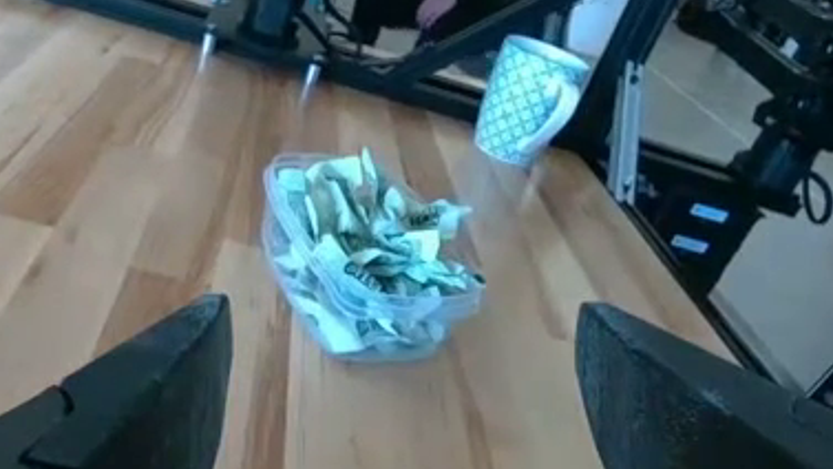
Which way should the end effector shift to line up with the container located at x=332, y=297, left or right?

left

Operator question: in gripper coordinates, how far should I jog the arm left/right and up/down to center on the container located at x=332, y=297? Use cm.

left 2 centimetres; down 10 centimetres

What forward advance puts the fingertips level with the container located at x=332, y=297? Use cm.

22 centimetres

